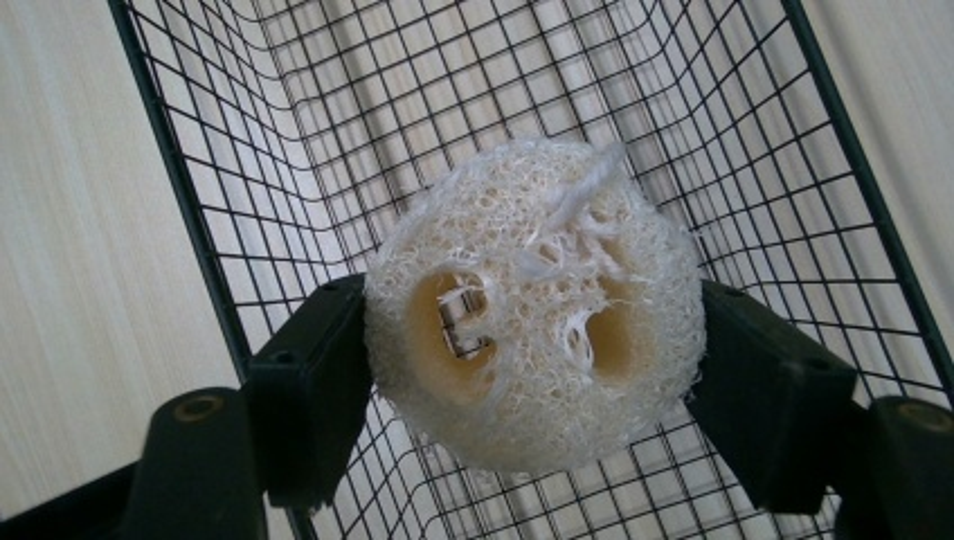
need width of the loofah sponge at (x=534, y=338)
5.1 centimeters.

